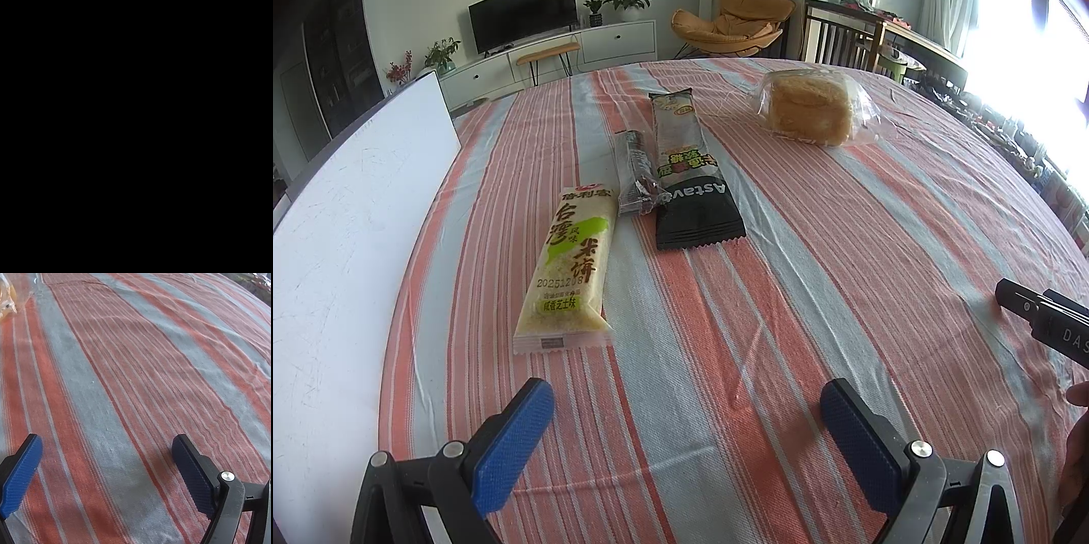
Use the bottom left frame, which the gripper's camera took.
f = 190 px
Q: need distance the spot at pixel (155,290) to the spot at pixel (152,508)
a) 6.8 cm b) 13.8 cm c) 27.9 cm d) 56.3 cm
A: c) 27.9 cm
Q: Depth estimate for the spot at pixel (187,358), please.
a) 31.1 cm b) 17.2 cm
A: b) 17.2 cm
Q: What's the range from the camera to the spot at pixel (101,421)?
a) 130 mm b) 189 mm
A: a) 130 mm
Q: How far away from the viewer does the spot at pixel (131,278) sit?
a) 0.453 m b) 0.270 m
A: b) 0.270 m
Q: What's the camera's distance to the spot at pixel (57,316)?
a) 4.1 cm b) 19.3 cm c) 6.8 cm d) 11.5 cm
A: b) 19.3 cm
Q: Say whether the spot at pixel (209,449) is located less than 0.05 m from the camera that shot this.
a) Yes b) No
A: b) No
